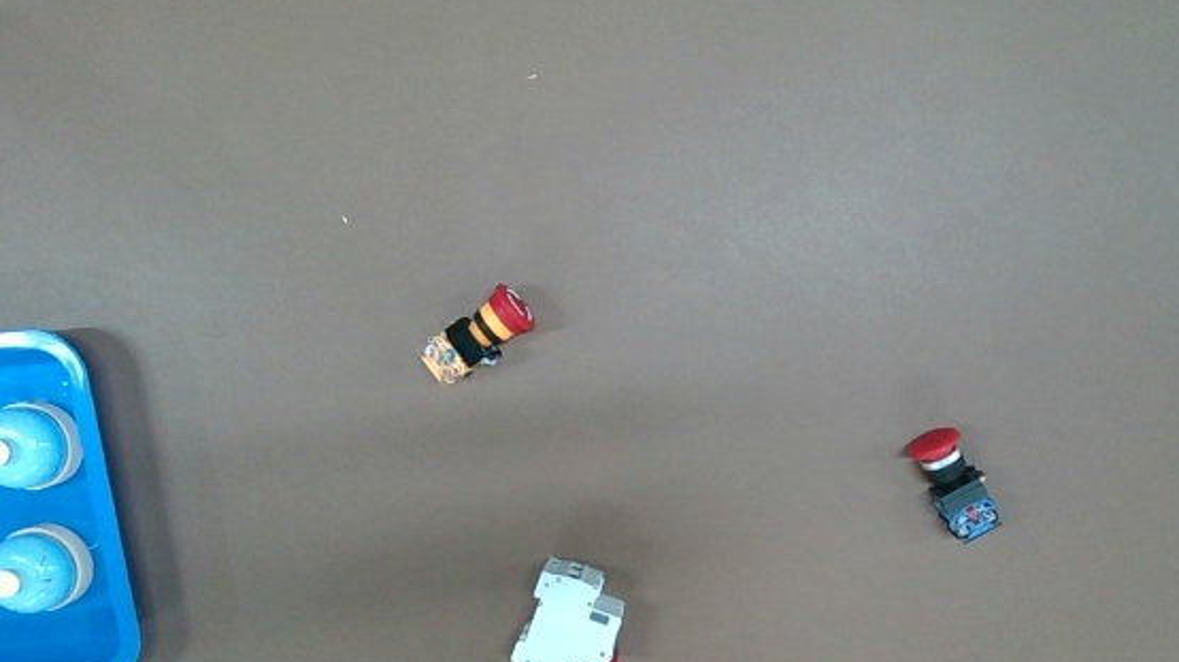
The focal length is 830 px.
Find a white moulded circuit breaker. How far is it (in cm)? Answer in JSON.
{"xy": [575, 629], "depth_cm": 58.9}
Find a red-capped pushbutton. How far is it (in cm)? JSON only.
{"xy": [933, 448], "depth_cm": 57.4}
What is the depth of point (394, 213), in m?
0.582
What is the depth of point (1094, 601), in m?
0.619
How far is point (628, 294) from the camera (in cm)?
58.9
